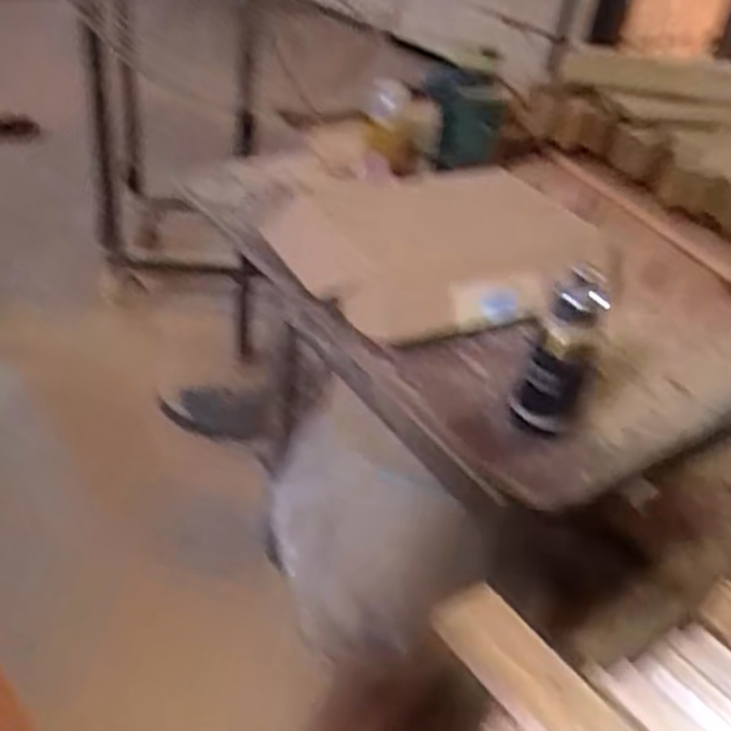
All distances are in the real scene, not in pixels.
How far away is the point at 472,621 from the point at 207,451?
1448 mm

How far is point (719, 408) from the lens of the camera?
93.7 centimetres

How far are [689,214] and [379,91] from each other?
0.511 m

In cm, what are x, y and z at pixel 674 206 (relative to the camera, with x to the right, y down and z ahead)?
(46.1, -23.8, 116.9)

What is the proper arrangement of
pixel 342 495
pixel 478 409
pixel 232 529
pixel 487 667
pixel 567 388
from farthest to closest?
1. pixel 232 529
2. pixel 342 495
3. pixel 478 409
4. pixel 567 388
5. pixel 487 667

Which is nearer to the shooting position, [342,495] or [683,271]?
[683,271]

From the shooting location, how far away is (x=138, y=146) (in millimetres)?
2408

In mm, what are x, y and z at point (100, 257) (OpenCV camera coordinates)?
(-861, -351, 2540)

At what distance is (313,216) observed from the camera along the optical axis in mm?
1275

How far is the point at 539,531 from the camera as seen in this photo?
1.379 m

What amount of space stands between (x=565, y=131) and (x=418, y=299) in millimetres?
472

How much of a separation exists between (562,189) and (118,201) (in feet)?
6.101

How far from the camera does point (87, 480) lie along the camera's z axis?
202.3 cm

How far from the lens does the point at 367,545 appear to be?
1.307 meters

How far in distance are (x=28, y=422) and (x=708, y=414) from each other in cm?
175.2

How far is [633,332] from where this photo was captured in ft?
3.685

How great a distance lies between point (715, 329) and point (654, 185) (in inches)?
9.86

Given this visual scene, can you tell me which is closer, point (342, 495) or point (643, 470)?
point (643, 470)

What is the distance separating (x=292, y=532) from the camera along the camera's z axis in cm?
135.6

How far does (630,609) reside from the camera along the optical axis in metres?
1.406

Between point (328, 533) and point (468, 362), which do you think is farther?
point (328, 533)

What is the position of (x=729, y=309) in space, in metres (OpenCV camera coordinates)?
(0.522, -0.080, 1.124)

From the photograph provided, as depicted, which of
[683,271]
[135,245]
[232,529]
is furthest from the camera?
[135,245]
